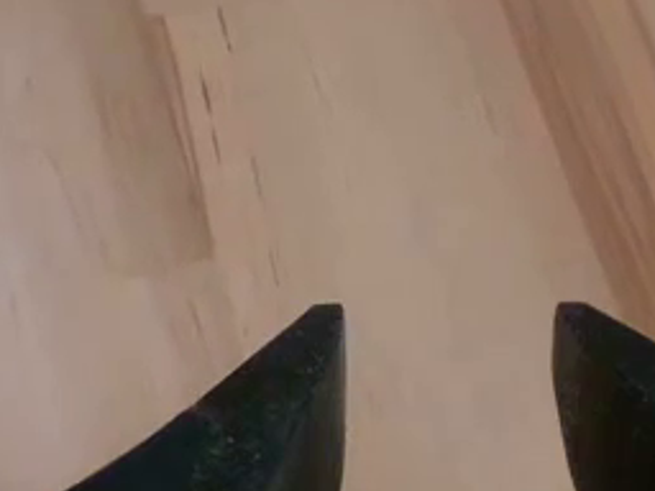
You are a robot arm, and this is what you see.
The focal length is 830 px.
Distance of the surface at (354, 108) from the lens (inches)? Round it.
9
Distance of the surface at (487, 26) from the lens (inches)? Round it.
10
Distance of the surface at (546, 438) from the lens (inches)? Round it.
9
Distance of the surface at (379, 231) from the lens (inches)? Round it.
9
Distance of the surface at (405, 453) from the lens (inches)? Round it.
9
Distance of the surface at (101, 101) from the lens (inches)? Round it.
9
